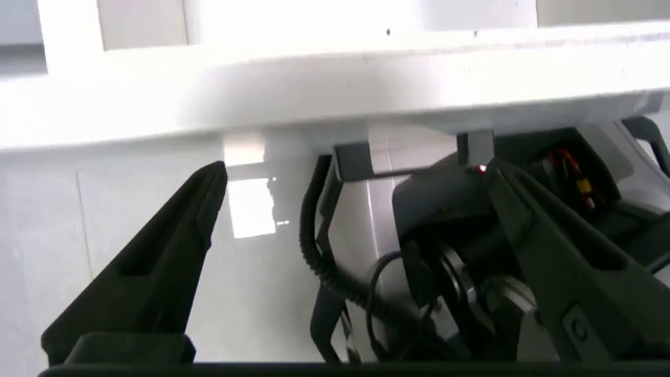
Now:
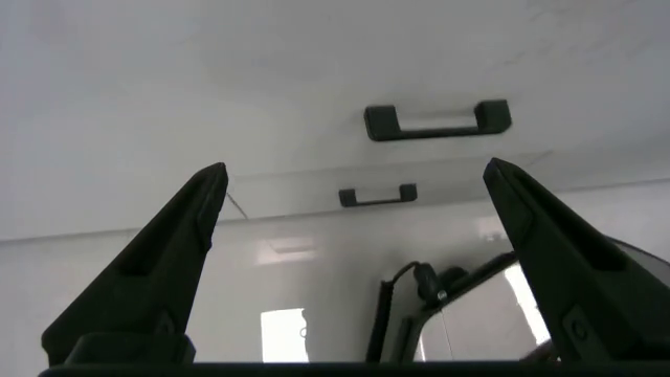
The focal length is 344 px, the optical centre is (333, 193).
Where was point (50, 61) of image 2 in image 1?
out of view
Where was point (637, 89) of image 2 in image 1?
out of view
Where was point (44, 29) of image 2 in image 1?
out of view
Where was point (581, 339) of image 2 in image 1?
on the gripper
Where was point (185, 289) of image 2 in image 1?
on the gripper
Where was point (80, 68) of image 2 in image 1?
out of view
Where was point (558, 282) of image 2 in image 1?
on the gripper
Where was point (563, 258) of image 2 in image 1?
on the gripper
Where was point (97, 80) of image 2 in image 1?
out of view
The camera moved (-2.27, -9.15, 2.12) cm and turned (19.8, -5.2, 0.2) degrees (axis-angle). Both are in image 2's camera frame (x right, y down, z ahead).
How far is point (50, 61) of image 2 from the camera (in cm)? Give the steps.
Same point in image 1: out of view, so can't triangulate
Estimated depth ≈ 14.7 cm
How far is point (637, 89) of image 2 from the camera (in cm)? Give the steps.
Same point in image 1: out of view, so can't triangulate
Estimated depth ≈ 24.5 cm
